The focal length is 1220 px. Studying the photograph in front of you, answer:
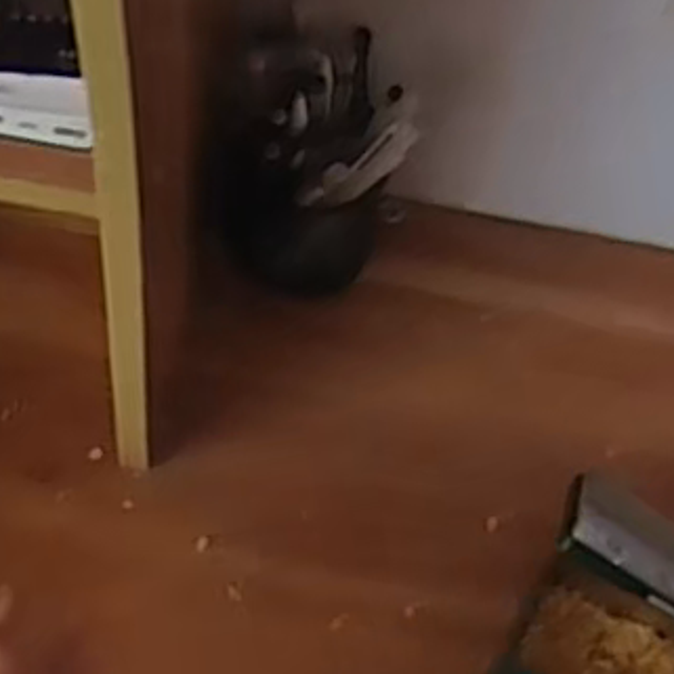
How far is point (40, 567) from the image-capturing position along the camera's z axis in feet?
2.018

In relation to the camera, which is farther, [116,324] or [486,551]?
[486,551]

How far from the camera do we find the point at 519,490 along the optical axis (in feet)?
2.174

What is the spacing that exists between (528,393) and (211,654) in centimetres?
22.5

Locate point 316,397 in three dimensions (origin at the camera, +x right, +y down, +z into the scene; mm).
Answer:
(-12, 33, 666)

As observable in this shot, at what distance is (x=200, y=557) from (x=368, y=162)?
218mm

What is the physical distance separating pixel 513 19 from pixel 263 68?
129 mm

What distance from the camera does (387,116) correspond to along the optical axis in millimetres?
607

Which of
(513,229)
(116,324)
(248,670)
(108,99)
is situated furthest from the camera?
(513,229)

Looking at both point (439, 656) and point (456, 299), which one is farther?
point (456, 299)

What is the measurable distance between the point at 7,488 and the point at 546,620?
27.9 centimetres

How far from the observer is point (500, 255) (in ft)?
2.439

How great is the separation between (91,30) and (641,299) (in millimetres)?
461

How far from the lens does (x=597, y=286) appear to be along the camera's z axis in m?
0.736

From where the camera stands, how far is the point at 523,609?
615 millimetres

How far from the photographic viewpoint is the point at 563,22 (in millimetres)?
599

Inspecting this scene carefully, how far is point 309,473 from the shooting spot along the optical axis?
2.131 feet

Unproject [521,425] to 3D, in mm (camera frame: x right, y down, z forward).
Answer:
(101, 48, 679)

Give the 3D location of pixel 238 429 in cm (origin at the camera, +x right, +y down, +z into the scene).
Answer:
(-5.3, 4.9, 65.5)

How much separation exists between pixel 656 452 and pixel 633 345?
6.3 centimetres

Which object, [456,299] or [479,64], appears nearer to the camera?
[479,64]

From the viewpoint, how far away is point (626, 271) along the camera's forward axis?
2.461 feet

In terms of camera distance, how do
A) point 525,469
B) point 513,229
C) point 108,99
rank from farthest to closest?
point 513,229 > point 525,469 > point 108,99
